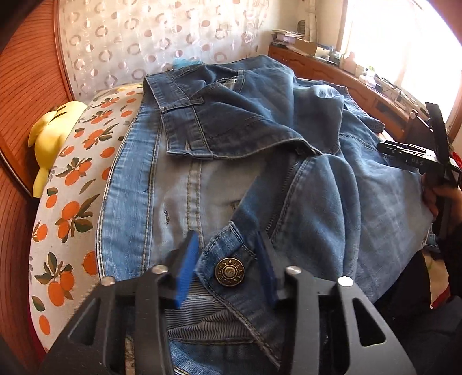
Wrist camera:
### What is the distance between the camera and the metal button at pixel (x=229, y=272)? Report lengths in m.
0.106 metres

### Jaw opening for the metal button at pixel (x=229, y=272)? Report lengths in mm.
19 millimetres

